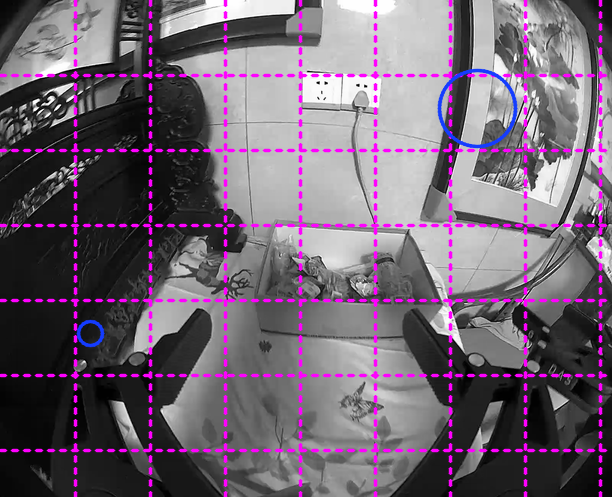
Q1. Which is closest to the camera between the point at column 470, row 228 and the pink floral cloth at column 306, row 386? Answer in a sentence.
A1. Comparing how far the point at column 470, row 228 and the pink floral cloth at column 306, row 386 are from the camera, the nearer is the pink floral cloth at column 306, row 386.

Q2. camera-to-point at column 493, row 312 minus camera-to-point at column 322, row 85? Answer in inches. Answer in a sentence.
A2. The camera's distance to the point at column 493, row 312 is greater than its distance to the point at column 322, row 85 by 17.3 inches.

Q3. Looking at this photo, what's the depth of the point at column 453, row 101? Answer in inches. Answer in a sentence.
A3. Seen from the camera, the point at column 453, row 101 lies at a depth of 15.4 inches.

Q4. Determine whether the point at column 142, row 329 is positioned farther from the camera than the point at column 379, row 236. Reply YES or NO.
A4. NO

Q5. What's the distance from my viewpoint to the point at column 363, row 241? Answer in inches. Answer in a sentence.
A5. The z-distance from the camera to the point at column 363, row 241 is 21.7 inches.

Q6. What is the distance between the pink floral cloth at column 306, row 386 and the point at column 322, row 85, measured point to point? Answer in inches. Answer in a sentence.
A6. As the crow flies, the pink floral cloth at column 306, row 386 to the point at column 322, row 85 is 23.1 inches.

